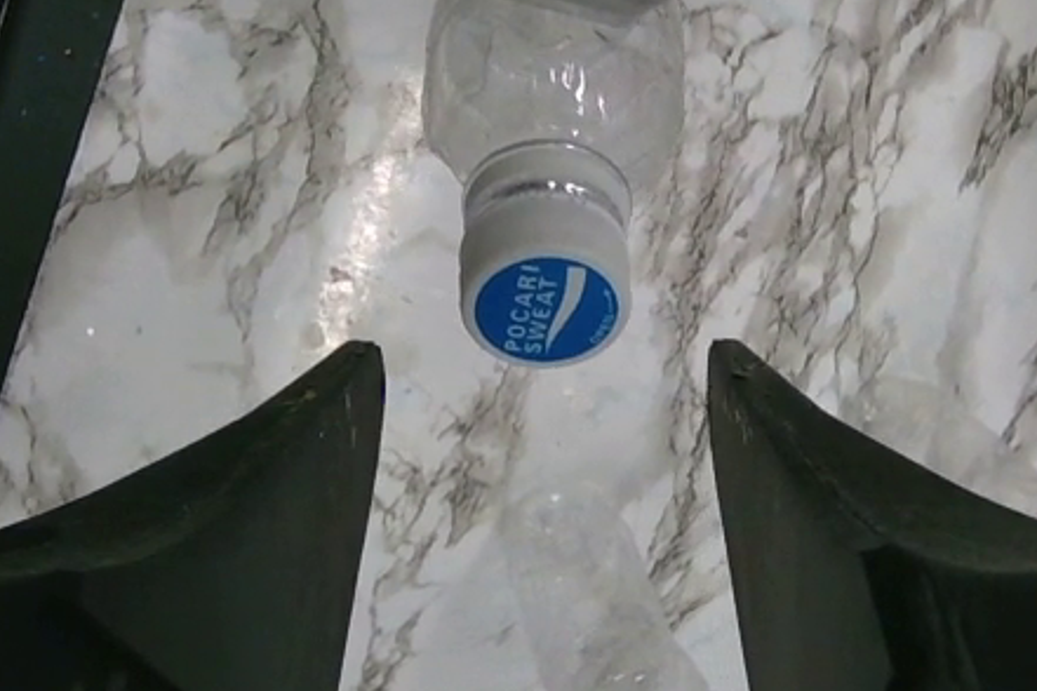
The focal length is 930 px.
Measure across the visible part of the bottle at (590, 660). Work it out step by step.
Physical size ≈ 5.8 cm
Edge pixels: (542, 677), (671, 634)
Size in pixels = sqrt((671 - 542)^2 + (677 - 634)^2) = 136 px
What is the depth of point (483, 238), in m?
0.168
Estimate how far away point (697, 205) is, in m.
0.422
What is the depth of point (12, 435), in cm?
37.6
